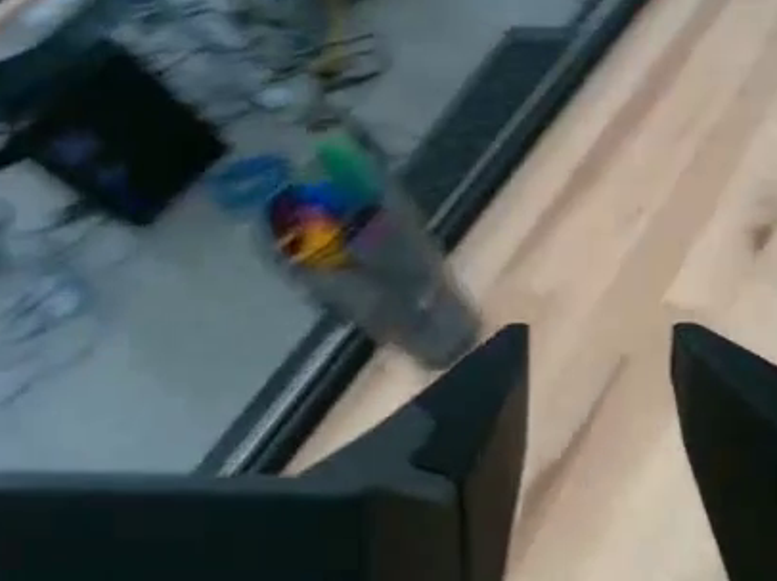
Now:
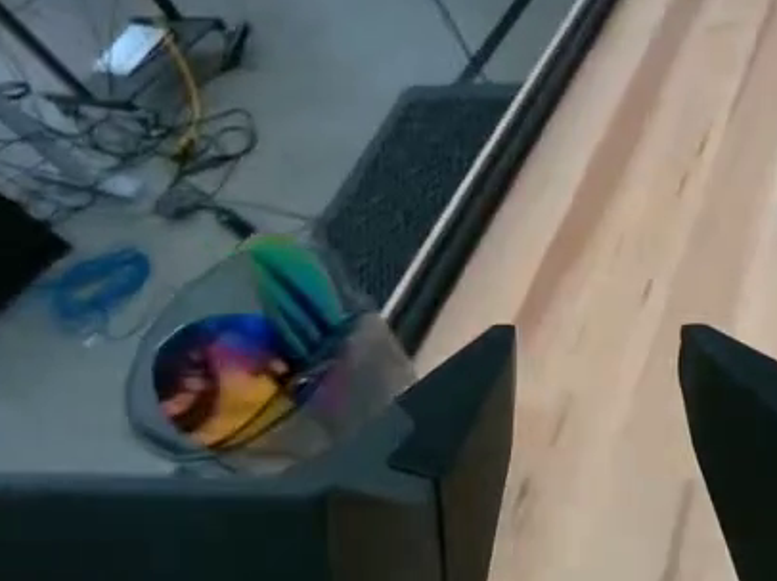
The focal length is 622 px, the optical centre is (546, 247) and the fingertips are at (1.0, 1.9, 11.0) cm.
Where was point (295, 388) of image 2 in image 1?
[348, 235]
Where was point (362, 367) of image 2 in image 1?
[395, 231]
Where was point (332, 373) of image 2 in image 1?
[371, 229]
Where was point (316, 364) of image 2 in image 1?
[363, 223]
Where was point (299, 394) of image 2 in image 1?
[350, 238]
